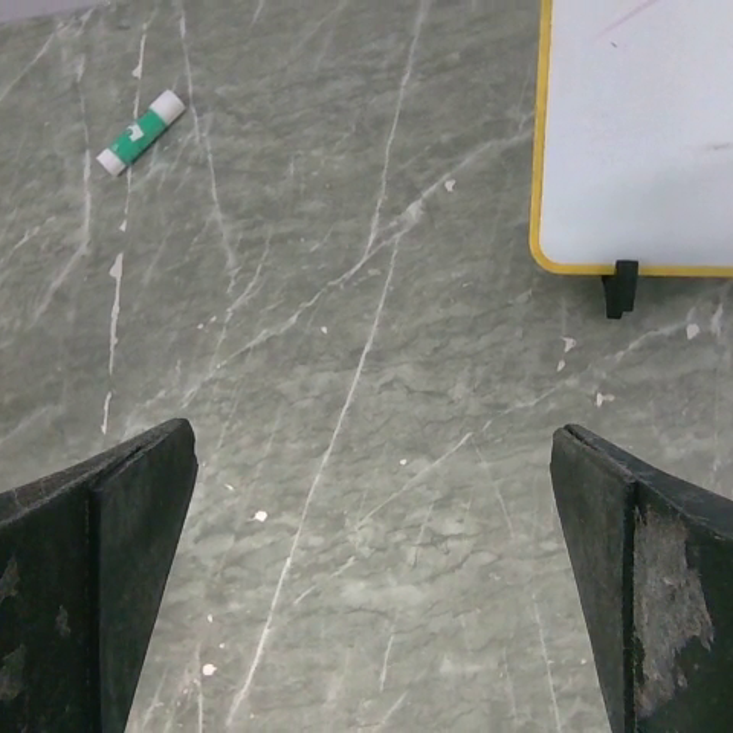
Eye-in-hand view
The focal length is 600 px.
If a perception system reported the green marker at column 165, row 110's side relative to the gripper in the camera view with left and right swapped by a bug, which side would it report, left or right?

right

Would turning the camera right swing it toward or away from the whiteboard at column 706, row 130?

toward

